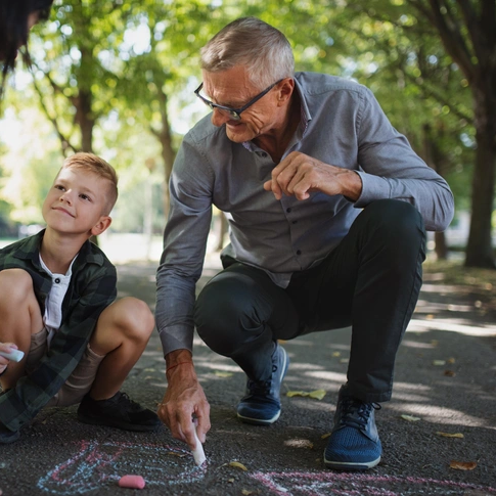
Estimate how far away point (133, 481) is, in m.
2.085
